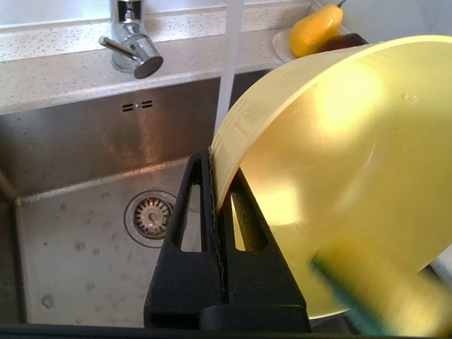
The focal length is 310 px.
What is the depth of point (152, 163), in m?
0.59
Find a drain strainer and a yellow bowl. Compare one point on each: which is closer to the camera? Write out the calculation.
Drain strainer: pixel (149, 208), depth ~ 55.8 cm
Yellow bowl: pixel (348, 134), depth ~ 17.7 cm
Compare the depths: 17.7 < 55.8
Closer to the camera: yellow bowl
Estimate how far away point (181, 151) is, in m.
0.59
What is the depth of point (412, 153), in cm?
16.7
